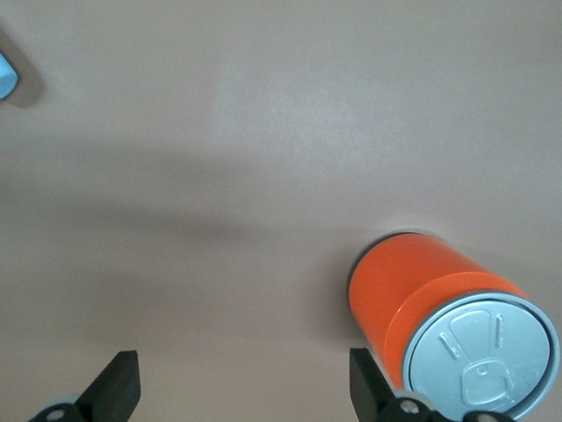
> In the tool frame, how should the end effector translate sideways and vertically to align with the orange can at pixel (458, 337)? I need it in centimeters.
Right 20.7 centimeters, down 8.0 centimeters.
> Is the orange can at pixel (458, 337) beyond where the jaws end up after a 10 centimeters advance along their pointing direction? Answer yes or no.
Yes.
